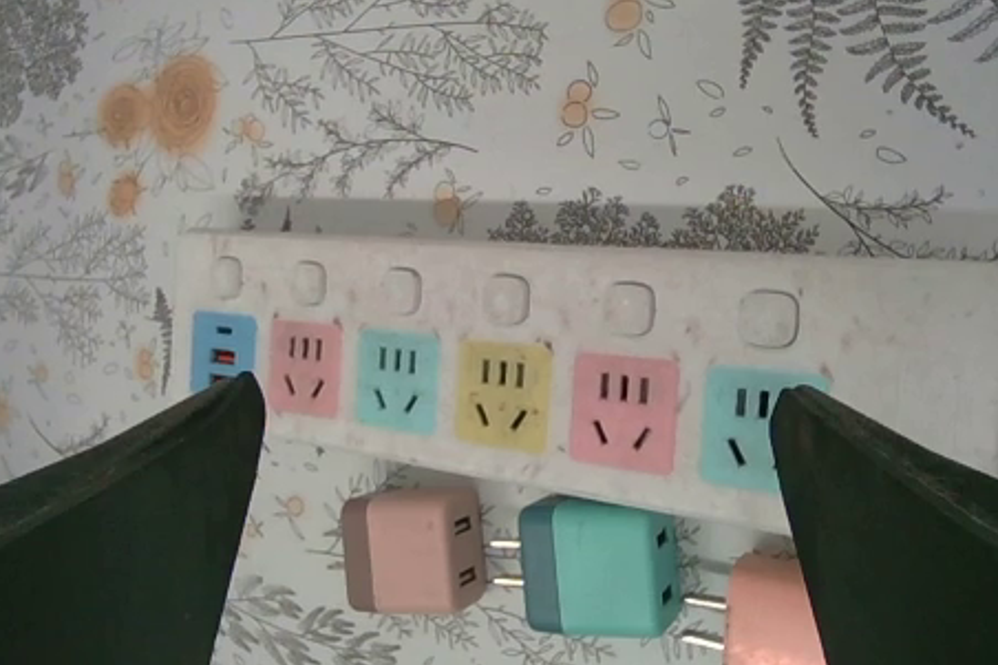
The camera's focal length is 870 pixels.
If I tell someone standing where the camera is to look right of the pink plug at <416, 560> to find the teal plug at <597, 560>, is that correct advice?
yes
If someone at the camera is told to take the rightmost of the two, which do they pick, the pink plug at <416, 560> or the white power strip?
the white power strip
